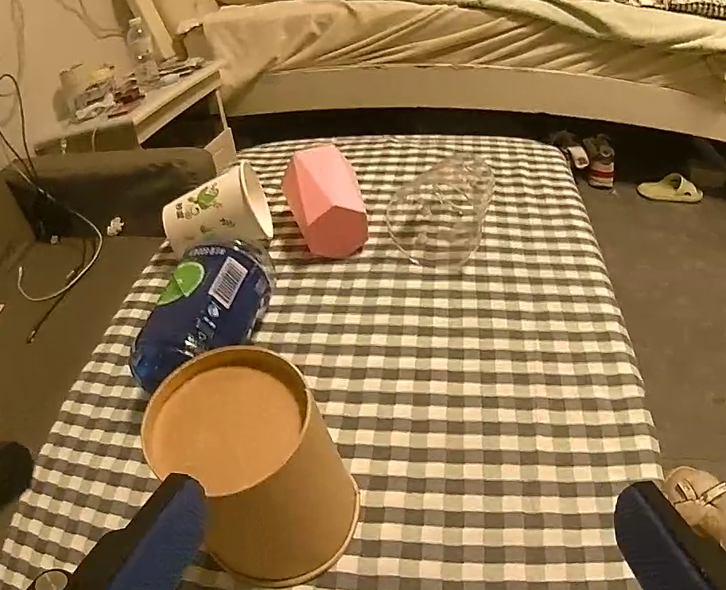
**Question:** Depth to the point at x=234, y=188, please. I need it in inches.
**Answer:** 15.0 inches

**Question:** Estimate how far from the lens the point at x=659, y=80 is. I need it in inches.
**Answer:** 45.2 inches

**Question:** The point at x=717, y=345 or the point at x=419, y=126: which one is farther away from the camera?
**Answer:** the point at x=419, y=126

**Question:** For this image, determine the depth of the point at x=521, y=160. I need it in inches.
**Answer:** 20.1 inches

**Question:** how far away is the point at x=724, y=34 from the camera in this shot
I need it in inches.
**Answer:** 38.4 inches

**Question:** i need the depth for the point at x=87, y=351
I need it in inches.
**Answer:** 26.4 inches

